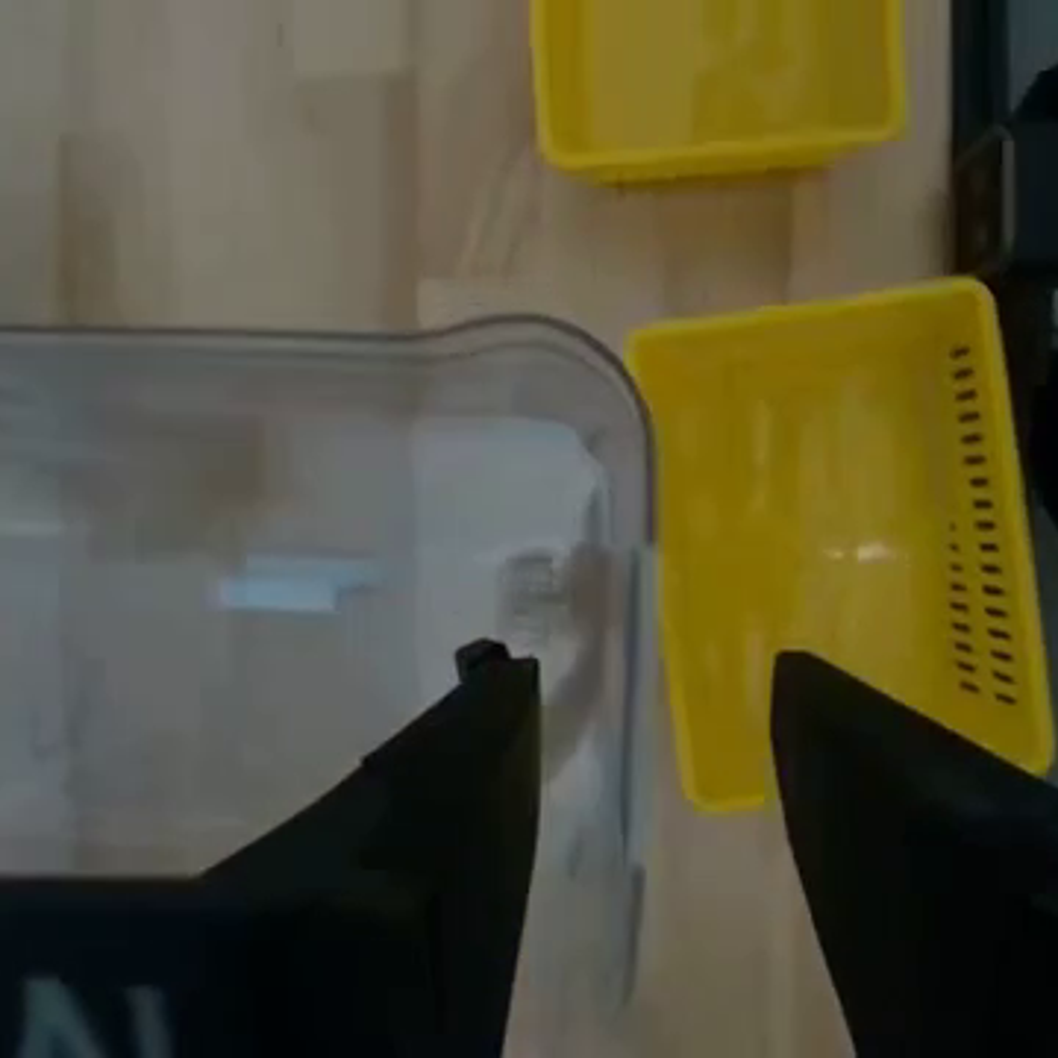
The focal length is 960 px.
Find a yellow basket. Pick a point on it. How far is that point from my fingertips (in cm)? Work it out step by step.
Where the fingertips would meet: at (670, 704), depth ~ 11.0 cm
Yellow basket: at (847, 548), depth ~ 36.9 cm
Ahead = object depth - fingertip depth = 36.9 - 11.0 = 25.9 cm
Right of the fingertips ~ 9.3 cm
Down from the fingertips ~ -1.5 cm
Total distance = sqrt(ahead**2 + right**2 + down**2) = sqrt(25.9**2 + 9.3**2 + (-1.5)**2) = 27.6 cm
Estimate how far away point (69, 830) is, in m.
0.373
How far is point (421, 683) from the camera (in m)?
0.371
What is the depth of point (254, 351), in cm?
37.2
